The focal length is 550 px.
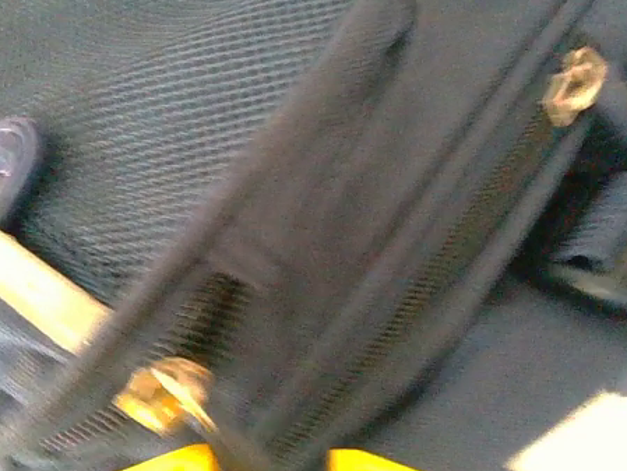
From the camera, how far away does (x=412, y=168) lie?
101 mm

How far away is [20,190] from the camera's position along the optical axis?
9.5 centimetres

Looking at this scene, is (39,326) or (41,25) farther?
(41,25)

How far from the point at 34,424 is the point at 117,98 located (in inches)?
2.26

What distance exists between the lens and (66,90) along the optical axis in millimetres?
105

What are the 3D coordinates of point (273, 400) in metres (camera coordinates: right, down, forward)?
(-0.007, 0.029, 0.094)

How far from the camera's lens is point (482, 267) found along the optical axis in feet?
0.368

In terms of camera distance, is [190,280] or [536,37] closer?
[190,280]

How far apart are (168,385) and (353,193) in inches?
1.75

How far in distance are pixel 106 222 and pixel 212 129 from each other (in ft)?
0.078

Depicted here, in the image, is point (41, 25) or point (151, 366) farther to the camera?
point (41, 25)

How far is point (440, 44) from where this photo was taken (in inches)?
4.25

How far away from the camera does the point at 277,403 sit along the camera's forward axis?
0.094m

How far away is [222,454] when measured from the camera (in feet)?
0.272

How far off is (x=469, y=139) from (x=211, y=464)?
2.83 inches

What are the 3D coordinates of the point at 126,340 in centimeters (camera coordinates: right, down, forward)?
(-2.8, 1.6, 8.0)

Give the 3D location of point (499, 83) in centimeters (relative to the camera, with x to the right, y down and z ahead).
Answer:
(3.4, -2.8, 10.6)

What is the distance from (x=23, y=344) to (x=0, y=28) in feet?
0.256

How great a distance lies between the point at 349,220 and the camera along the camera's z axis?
0.097m

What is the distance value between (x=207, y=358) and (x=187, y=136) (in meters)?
0.037

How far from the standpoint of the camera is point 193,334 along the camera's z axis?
0.086 metres
